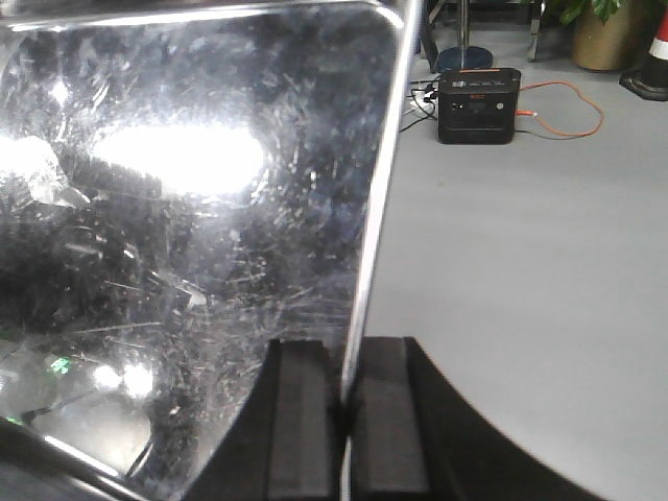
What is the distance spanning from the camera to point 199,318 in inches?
6.38

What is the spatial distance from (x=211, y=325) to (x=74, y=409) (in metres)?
0.074

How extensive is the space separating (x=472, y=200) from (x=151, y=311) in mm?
1650

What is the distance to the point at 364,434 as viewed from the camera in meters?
0.092

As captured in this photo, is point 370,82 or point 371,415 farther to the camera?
point 370,82

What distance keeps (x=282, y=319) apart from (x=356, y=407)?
4.8cm

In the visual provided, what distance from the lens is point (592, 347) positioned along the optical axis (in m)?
1.399

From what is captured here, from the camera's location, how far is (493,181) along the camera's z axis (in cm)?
168.2

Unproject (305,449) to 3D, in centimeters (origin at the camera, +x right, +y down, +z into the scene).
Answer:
(-0.5, 3.6, 8.7)

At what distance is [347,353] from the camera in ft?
0.387

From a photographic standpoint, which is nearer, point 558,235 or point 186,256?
point 186,256

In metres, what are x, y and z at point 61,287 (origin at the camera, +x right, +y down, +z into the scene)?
(-0.102, 0.020, 0.194)

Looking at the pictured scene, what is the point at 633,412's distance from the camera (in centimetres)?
115.5

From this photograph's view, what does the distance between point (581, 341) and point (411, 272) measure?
657mm

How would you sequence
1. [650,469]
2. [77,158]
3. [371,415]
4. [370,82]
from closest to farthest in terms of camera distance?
1. [371,415]
2. [370,82]
3. [77,158]
4. [650,469]

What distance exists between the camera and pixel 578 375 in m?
1.208

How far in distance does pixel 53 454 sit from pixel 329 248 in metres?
0.144

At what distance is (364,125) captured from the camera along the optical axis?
0.149 m

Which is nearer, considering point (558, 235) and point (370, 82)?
point (370, 82)

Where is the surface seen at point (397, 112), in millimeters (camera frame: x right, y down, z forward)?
(18, -36, 151)

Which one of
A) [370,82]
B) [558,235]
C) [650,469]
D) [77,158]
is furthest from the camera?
[558,235]

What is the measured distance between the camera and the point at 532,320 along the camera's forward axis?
4.472 ft
